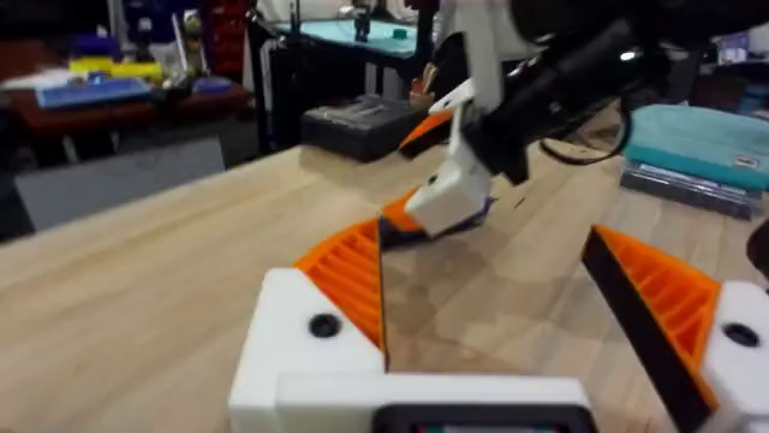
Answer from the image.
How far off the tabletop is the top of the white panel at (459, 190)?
18.4 cm
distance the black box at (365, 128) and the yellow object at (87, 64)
146.2 cm
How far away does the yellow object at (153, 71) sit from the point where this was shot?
166.0 cm
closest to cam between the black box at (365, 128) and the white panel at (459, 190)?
The white panel
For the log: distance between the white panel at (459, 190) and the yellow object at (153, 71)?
170.3 cm
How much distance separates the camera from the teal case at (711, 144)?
68.5 cm
